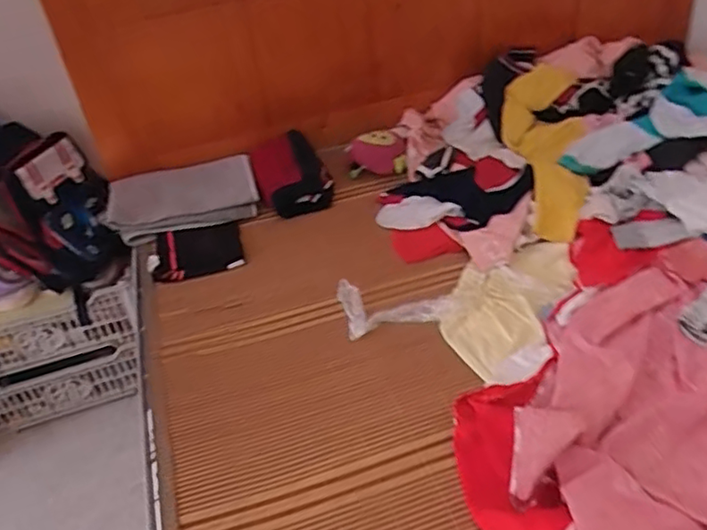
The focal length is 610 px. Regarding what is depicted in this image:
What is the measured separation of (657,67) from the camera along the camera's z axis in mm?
1525

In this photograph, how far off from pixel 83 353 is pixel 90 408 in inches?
8.12

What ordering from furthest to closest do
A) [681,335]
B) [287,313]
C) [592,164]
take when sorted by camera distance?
1. [592,164]
2. [287,313]
3. [681,335]

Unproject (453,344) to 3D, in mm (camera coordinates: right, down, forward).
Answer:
(177, 142, 1076)

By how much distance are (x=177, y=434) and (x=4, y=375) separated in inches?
33.39

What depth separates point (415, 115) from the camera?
5.354 feet

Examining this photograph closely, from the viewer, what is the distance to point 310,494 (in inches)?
35.02

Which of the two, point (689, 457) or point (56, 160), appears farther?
point (56, 160)

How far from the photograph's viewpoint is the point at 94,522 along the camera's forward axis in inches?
57.76

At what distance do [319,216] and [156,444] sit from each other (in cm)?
66.2

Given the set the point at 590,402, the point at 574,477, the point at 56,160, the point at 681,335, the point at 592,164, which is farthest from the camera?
the point at 56,160

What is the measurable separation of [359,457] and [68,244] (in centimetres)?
97.8

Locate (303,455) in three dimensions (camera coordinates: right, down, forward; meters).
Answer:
(-0.076, 0.295, 0.943)

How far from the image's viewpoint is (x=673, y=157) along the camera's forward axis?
1.349 meters

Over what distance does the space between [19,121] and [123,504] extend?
3.363 ft

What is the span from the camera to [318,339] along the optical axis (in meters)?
1.138

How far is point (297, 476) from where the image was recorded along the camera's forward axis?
91.4 centimetres

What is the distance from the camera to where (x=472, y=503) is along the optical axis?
0.827 metres

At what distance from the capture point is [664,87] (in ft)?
4.845

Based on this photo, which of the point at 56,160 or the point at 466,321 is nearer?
the point at 466,321

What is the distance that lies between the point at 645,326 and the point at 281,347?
0.639 meters

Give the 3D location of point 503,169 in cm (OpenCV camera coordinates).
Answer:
(35.1, -22.5, 142.2)

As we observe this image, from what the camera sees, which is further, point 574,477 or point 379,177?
point 379,177
